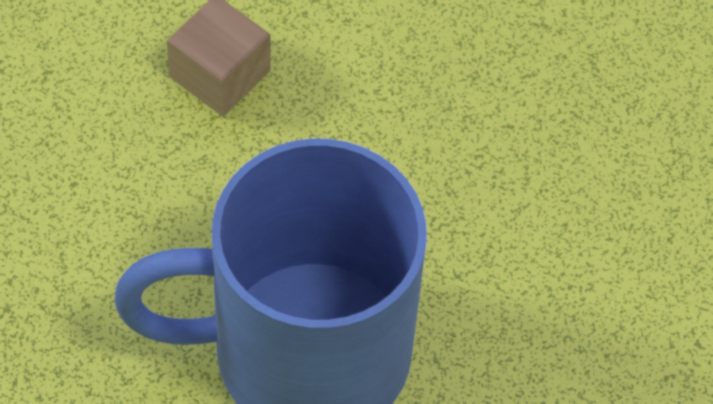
In camera coordinates, the block at (219, 55) has a depth of 0.947 meters.
Relative to the camera, the mug at (305, 263) sits at a depth of 0.931 meters.
Looking through the camera, point (157, 257) is about 0.841 meters away.
Point (203, 10) sits 0.957 meters from the camera.
